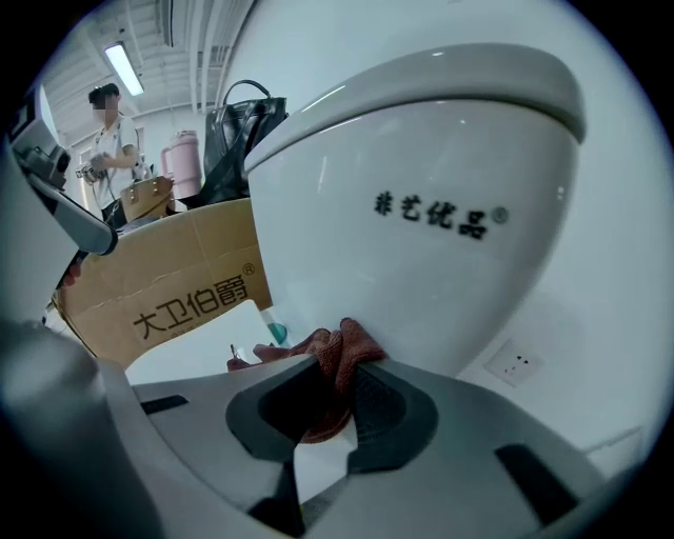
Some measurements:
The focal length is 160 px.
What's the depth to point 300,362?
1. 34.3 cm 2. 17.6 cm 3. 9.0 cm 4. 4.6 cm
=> 3
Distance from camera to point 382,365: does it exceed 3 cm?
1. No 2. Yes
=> 2
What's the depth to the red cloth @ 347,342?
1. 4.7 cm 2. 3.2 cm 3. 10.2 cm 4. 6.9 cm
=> 3
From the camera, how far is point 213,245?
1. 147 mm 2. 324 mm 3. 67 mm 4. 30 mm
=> 2
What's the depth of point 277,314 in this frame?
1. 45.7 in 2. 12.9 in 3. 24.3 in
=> 2
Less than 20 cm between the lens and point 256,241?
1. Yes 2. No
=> 2
